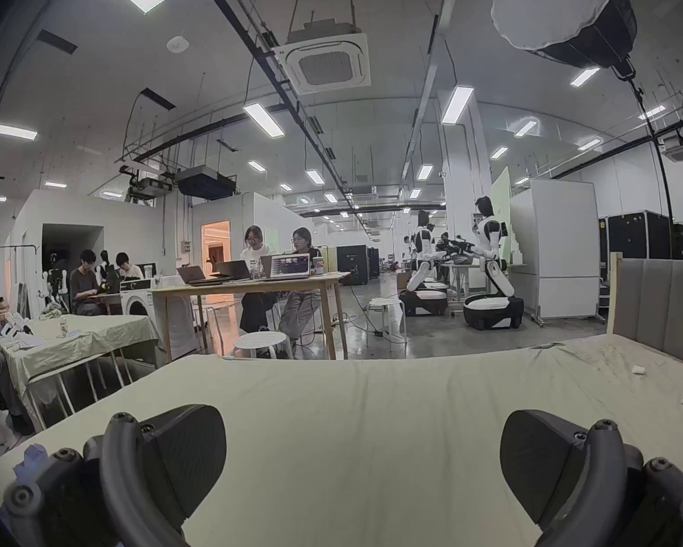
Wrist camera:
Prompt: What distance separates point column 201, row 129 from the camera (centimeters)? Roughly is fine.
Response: 403cm

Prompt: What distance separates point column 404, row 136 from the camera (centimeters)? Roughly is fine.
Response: 686cm

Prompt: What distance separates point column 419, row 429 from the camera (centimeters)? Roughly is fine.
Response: 44cm

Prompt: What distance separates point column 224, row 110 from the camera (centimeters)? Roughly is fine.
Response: 454cm

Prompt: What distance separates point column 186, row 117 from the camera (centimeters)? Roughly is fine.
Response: 444cm

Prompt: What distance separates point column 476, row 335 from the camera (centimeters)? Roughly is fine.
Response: 235cm

